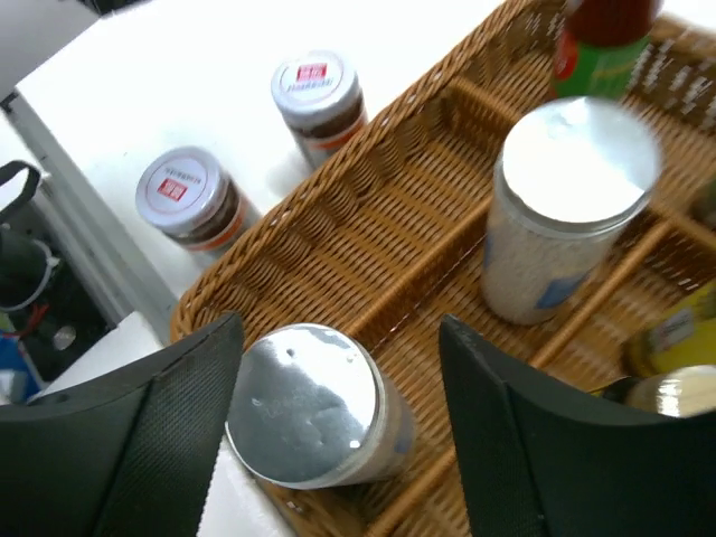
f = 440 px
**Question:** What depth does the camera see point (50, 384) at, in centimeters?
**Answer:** 35.6 cm

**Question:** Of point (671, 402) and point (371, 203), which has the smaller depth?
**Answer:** Point (671, 402)

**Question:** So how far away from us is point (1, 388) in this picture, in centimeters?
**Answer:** 36.0 cm

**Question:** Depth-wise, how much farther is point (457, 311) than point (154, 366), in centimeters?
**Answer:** 21.4 cm

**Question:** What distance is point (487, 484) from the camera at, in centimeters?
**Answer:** 8.9 cm

